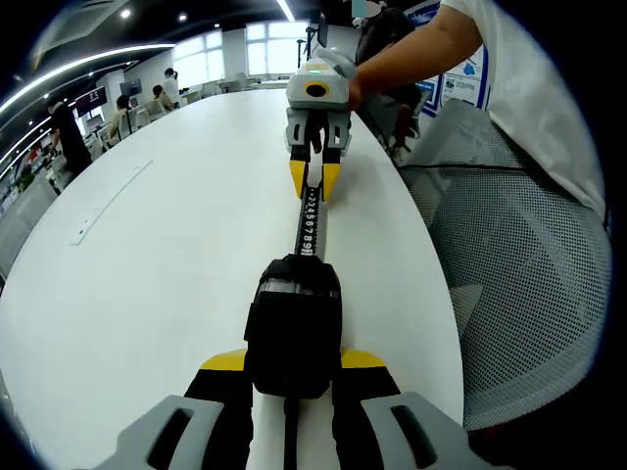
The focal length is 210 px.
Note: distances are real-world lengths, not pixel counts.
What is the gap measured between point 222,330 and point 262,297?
10.0 centimetres

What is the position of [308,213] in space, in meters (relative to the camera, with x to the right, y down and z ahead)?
(0.007, -0.041, 0.252)

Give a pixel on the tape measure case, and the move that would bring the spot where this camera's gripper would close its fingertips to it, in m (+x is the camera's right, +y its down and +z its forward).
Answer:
(295, 324), offset (-0.007, -0.025, -0.028)

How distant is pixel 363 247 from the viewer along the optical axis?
22.8 centimetres

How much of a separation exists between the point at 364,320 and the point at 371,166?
0.300 meters

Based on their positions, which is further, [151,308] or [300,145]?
[300,145]

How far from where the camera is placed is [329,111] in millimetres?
243

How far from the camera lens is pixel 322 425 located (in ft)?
0.372

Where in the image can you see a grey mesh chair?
(519, 284)

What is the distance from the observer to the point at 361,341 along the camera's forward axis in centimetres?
16.0

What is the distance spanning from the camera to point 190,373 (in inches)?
5.23

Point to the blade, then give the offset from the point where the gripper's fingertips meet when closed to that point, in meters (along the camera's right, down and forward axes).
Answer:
(309, 220), offset (0.004, -0.091, 0.130)

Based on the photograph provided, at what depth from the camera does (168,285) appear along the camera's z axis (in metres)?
0.187

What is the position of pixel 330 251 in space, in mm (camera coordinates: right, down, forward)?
(30, 4, 224)

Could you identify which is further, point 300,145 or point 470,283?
point 300,145

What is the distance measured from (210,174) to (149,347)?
29.7cm

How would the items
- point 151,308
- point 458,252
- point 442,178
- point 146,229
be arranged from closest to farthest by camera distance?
point 151,308 < point 458,252 < point 146,229 < point 442,178

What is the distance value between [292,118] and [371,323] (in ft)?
0.872

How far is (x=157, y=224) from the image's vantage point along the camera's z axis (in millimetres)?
247

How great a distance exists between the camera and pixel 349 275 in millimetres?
203
